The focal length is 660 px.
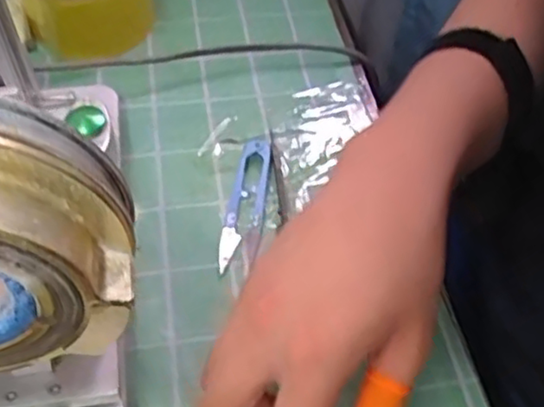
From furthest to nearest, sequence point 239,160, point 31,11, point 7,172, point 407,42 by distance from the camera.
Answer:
point 407,42, point 31,11, point 239,160, point 7,172

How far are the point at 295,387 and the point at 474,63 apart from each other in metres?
0.196

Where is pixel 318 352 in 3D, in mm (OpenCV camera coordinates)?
(19, 60, 261)

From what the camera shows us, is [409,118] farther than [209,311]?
No

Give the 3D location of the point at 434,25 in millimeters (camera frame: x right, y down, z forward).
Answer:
(188, -205, 765)

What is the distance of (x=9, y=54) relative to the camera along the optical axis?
414 millimetres

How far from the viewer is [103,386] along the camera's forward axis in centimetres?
30.6

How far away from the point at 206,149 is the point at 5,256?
268 millimetres

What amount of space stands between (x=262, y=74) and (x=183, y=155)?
0.099m

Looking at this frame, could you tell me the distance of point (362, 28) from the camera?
2.652 ft

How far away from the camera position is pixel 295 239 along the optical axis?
0.297 metres

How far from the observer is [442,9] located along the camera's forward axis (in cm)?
74.3

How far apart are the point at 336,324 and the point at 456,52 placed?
17.9cm

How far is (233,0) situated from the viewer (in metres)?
0.565

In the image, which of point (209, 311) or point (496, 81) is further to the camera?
point (209, 311)

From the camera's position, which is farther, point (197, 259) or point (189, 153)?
point (189, 153)

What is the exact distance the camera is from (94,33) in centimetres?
51.8

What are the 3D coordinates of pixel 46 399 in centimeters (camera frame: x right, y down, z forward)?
(-10.4, 9.1, 30.4)

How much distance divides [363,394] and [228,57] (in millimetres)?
308

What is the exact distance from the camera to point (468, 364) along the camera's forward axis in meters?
0.358

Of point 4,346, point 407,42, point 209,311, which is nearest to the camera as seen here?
point 4,346

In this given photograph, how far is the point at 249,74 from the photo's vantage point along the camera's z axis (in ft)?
1.667

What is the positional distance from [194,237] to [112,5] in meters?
0.205
